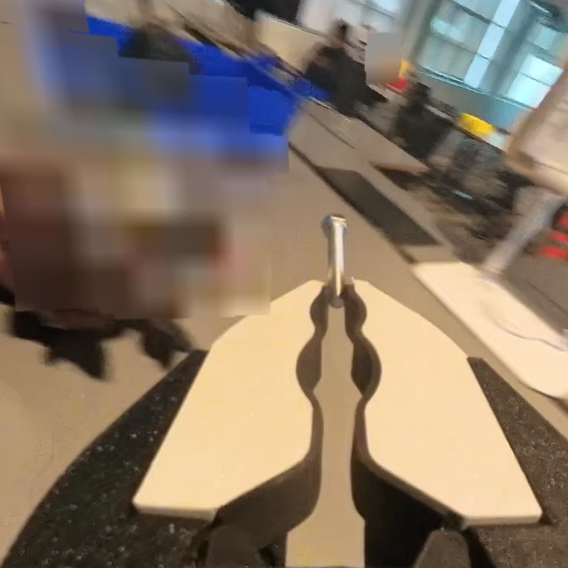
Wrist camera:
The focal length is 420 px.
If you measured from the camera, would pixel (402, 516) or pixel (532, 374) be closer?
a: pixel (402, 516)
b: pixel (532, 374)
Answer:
a
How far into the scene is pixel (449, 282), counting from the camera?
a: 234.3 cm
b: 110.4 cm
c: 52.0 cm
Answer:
c
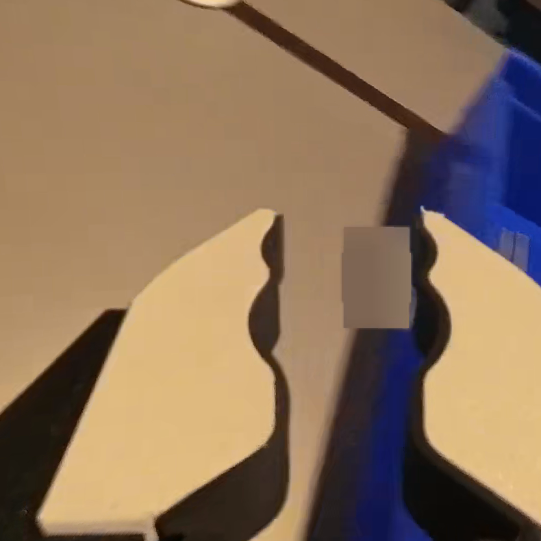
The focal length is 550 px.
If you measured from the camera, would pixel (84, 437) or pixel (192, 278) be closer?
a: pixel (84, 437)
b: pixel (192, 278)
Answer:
a
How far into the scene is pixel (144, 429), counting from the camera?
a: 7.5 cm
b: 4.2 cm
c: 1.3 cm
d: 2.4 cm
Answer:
a
